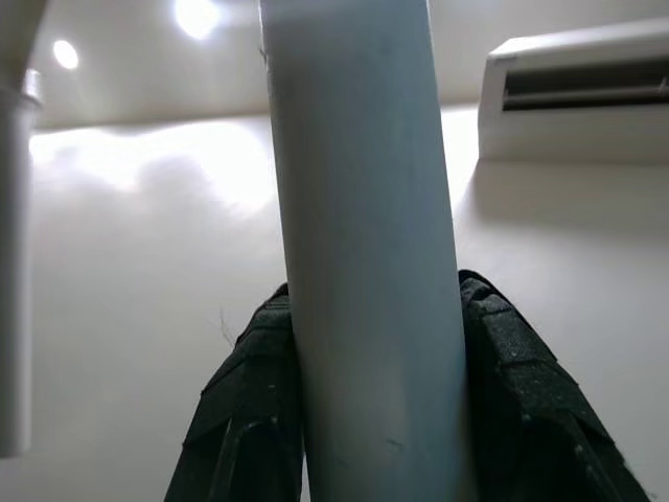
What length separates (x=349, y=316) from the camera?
0.07 metres

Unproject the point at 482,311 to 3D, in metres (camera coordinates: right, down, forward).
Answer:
(0.025, 0.011, 0.073)

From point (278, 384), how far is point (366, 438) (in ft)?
0.06

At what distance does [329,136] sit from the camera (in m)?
0.07

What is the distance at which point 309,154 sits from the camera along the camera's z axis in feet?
0.22

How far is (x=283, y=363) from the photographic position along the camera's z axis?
0.07 m

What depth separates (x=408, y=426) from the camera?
0.07m

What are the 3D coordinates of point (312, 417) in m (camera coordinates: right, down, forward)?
(-0.004, 0.029, 0.071)

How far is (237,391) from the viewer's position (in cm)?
6.2

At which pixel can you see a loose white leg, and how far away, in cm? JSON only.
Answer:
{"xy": [361, 209], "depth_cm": 6.5}

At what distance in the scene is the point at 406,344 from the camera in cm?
6.6

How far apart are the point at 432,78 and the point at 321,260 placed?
0.04 meters

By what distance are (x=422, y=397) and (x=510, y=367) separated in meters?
0.01

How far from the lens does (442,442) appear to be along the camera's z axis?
0.07 meters

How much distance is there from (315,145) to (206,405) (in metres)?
0.04
